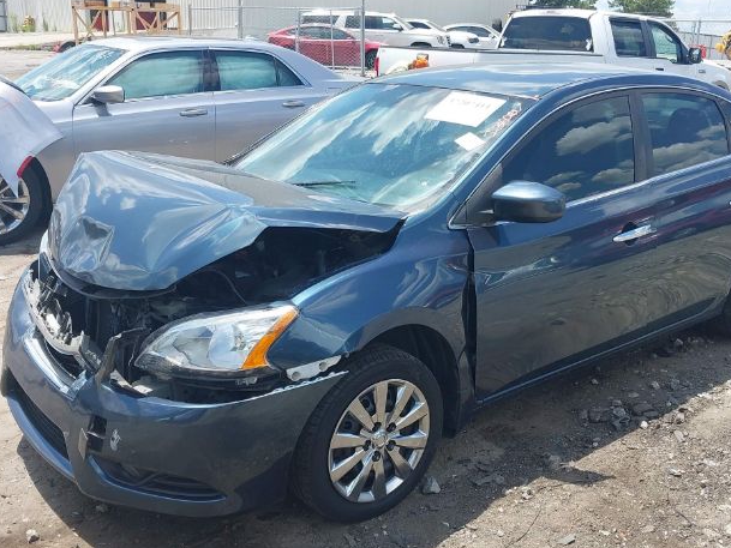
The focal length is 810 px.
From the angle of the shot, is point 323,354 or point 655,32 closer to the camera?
point 323,354

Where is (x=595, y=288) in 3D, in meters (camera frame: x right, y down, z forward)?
(1.11, 0.07, 3.88)

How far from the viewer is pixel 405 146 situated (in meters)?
3.84

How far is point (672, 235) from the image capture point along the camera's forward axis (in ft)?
13.9

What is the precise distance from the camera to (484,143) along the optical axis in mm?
3641

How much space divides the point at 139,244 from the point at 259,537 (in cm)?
122

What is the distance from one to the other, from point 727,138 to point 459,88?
182cm

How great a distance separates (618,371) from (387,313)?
86.2 inches

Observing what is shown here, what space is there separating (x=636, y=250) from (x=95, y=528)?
2.80m

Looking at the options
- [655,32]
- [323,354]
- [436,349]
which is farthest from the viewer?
[655,32]

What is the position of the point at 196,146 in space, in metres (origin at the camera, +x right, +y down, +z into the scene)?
(-1.56, -1.17, 7.58)

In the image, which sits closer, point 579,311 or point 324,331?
point 324,331

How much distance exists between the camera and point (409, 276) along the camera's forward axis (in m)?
3.19

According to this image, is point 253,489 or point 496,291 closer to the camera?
point 253,489

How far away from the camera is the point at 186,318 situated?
2.95m

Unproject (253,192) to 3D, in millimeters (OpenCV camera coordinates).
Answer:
(-451, -330, 3316)

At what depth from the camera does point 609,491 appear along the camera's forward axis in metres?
3.50

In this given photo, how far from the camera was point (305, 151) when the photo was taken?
4.16m

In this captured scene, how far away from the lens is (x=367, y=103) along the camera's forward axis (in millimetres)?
4318

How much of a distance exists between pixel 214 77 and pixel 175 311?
17.0ft

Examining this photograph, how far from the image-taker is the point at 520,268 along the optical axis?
3552 mm

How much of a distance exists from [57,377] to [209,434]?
75 centimetres

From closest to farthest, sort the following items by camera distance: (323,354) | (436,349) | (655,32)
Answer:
(323,354) < (436,349) < (655,32)
